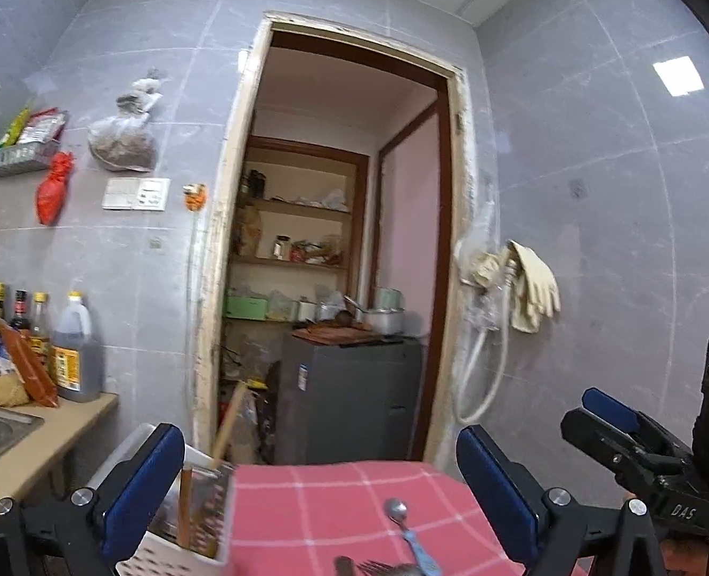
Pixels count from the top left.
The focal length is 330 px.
By how much does the camera's distance to pixel (325, 196) exceed its distance to the white perforated utensil caddy located at (177, 575) in m? Use a full sentence.
The depth gap between the white perforated utensil caddy located at (177, 575) and the farther pixel (325, 196) is 2.15m.
For this image, is pixel (252, 365) less than 3.8m away from the camera?
yes
Relative to the camera, is pixel (361, 281) farther off than the pink checked cloth located at (326, 500)?
yes
For this image, determine the depth of the point located at (425, 562). Answer in m. Use a full sentence.
The image puts the point located at (425, 562) at a depth of 0.26m.
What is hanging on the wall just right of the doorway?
It's a pair of cream rubber gloves, hanging beside a pale hose.
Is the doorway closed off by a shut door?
No, it's open.
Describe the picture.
A grey-tiled kitchen seen past black and blue gripper fingers, with a pink checked cloth holding cutlery, a white utensil basket, bottles on a counter, and an open doorway to a room with shelves and a grey fridge-like cabinet.
